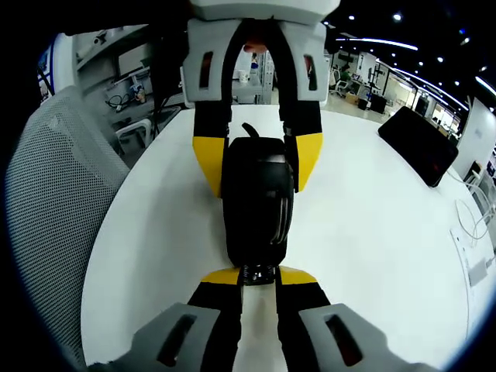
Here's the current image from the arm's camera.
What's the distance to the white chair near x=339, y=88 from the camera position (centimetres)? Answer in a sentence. The estimated depth of the white chair near x=339, y=88 from the camera is 356.4 cm.
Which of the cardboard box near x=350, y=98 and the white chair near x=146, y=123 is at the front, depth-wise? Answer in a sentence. Of the cardboard box near x=350, y=98 and the white chair near x=146, y=123, the camera is closer to the white chair.
